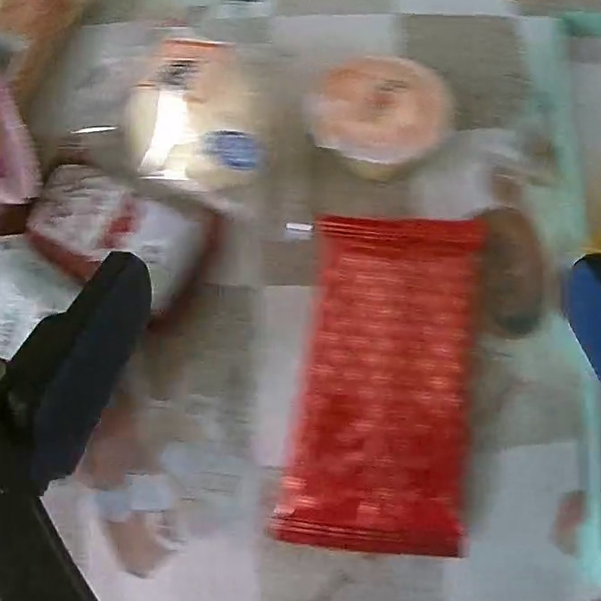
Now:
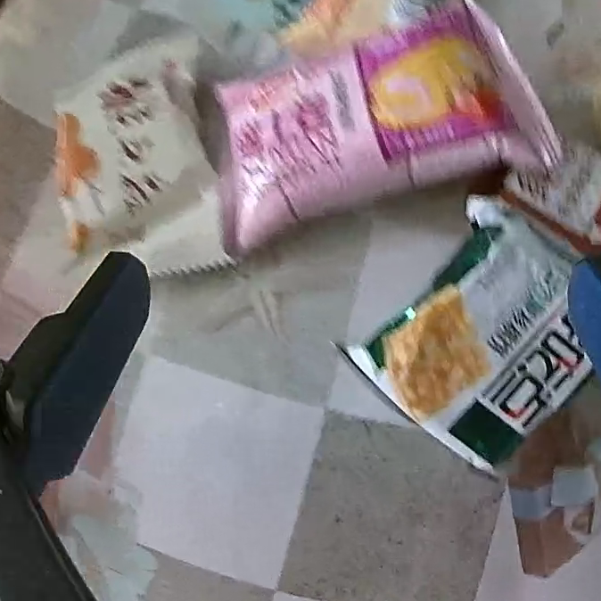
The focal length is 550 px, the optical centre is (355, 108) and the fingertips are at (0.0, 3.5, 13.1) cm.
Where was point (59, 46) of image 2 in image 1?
out of view
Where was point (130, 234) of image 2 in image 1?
out of view
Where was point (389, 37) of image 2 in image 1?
out of view
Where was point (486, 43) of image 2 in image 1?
out of view
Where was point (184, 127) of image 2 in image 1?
out of view
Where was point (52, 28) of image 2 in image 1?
out of view
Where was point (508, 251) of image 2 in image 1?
out of view
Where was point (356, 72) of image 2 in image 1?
out of view
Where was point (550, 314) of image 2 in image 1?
[28, 325]
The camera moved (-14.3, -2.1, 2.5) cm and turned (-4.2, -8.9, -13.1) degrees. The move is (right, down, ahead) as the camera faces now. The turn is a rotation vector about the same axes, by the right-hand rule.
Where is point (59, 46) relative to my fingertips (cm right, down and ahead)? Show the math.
Same point in image 1: out of view, so can't triangulate
Estimated depth ≈ 20.6 cm
Right of the camera ≈ -12.4 cm
Down from the camera ≈ -2.6 cm
From the fingertips = (right, down, depth) − fingertips = (-12.4, -2.6, 20.6) − (0.0, 3.5, 13.1) = (-12.4, -6.1, 7.5) cm
If I closed now, would that point be between the fingertips? no
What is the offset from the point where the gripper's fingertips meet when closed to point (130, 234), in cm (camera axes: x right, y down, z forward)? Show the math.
Same point in image 1: out of view, so can't triangulate
Estimated depth ≈ 16.8 cm
Right of the camera ≈ -7.4 cm
Down from the camera ≈ 4.2 cm
From the fingertips = (right, down, depth) − fingertips = (-7.4, 4.2, 16.8) − (0.0, 3.5, 13.1) = (-7.4, 0.7, 3.7) cm
If I closed now, would that point be between the fingertips? no
